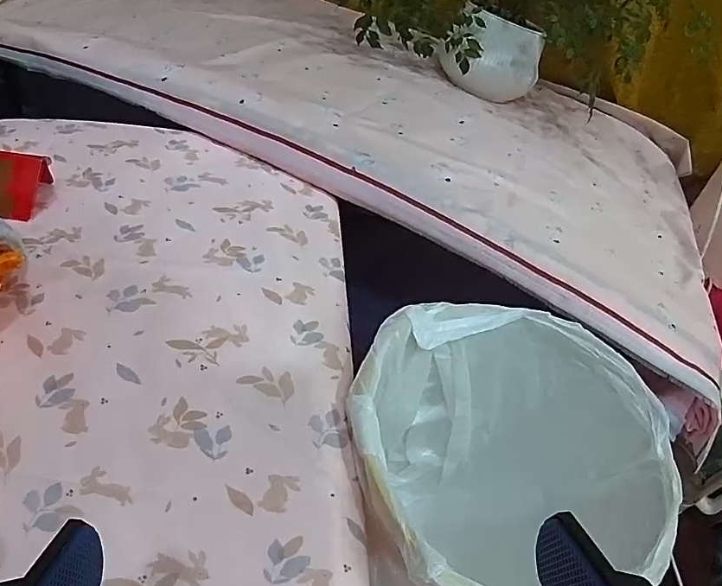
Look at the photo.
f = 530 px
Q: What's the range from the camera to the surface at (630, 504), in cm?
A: That's 35.8 cm.
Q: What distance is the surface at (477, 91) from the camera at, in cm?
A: I'd estimate 78.7 cm.
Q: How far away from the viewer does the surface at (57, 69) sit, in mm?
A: It's about 558 mm away.
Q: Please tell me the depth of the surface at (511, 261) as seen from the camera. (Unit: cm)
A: Somewhere near 46.8 cm.
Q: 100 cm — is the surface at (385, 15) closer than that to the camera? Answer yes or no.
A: yes
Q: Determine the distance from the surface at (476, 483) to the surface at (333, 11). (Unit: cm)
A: Close to 94.4 cm.
